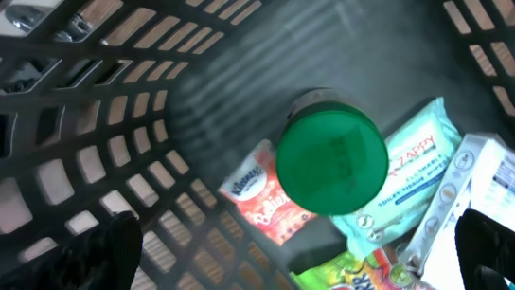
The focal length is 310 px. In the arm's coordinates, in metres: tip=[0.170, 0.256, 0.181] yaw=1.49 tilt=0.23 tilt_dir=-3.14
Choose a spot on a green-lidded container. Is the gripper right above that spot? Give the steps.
Green-lidded container: at (333, 162)
Going straight down, the gripper lands at: (301, 149)
Offset right in the picture ≈ 0.018 m
Offset up in the picture ≈ -0.008 m
Picture right, in the arm's axes = (cos(yaw), sin(yaw)) = (cos(1.49), sin(1.49)) = (0.081, 0.997)
Picture up, in the arm's axes = (-sin(yaw), cos(yaw)) = (-0.997, 0.081)
Move = offset right × picture right + offset up × picture up = 0.018 × (0.081, 0.997) + (-0.008) × (-0.997, 0.081) = (0.009, 0.017) m
Target = tip + move = (0.170, 0.256) + (0.009, 0.017) = (0.179, 0.273) m
Length of the move = √(0.009² + 0.017²) = 0.019 m
Lined up (within 0.02 m)? 0.019 < 0.02, so yes
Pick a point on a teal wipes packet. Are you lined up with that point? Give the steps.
Teal wipes packet: at (418, 162)
Going straight down, the gripper lands at: (301, 149)
Offset right in the picture ≈ 0.091 m
Offset up in the picture ≈ -0.031 m
Picture right, in the arm's axes = (cos(yaw), sin(yaw)) = (cos(1.49), sin(1.49)) = (0.081, 0.997)
Picture up, in the arm's axes = (-sin(yaw), cos(yaw)) = (-0.997, 0.081)
Move = offset right × picture right + offset up × picture up = 0.091 × (0.081, 0.997) + (-0.031) × (-0.997, 0.081) = (0.038, 0.088) m
Target = tip + move = (0.170, 0.256) + (0.038, 0.088) = (0.208, 0.344) m
Length of the move = √(0.038² + 0.088²) = 0.096 m
Lined up (within 0.02 m)? 0.096 ≥ 0.02, so no
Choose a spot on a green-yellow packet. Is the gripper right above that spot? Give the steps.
Green-yellow packet: at (361, 274)
Going straight down, the gripper lands at: (301, 149)
Offset right in the picture ≈ 0.051 m
Offset up in the picture ≈ -0.129 m
Picture right, in the arm's axes = (cos(yaw), sin(yaw)) = (cos(1.49), sin(1.49)) = (0.081, 0.997)
Picture up, in the arm's axes = (-sin(yaw), cos(yaw)) = (-0.997, 0.081)
Move = offset right × picture right + offset up × picture up = 0.051 × (0.081, 0.997) + (-0.129) × (-0.997, 0.081) = (0.133, 0.040) m
Target = tip + move = (0.170, 0.256) + (0.133, 0.040) = (0.303, 0.296) m
Length of the move = √(0.133² + 0.040²) = 0.139 m
Lined up (within 0.02 m)? 0.139 ≥ 0.02, so no
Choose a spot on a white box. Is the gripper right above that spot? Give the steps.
White box: at (511, 186)
Going straight down, the gripper lands at: (301, 149)
Offset right in the picture ≈ 0.155 m
Offset up in the picture ≈ -0.043 m
Picture right, in the arm's axes = (cos(yaw), sin(yaw)) = (cos(1.49), sin(1.49)) = (0.081, 0.997)
Picture up, in the arm's axes = (-sin(yaw), cos(yaw)) = (-0.997, 0.081)
Move = offset right × picture right + offset up × picture up = 0.155 × (0.081, 0.997) + (-0.043) × (-0.997, 0.081) = (0.055, 0.151) m
Target = tip + move = (0.170, 0.256) + (0.055, 0.151) = (0.225, 0.407) m
Length of the move = √(0.055² + 0.151²) = 0.161 m
Lined up (within 0.02 m)? 0.161 ≥ 0.02, so no
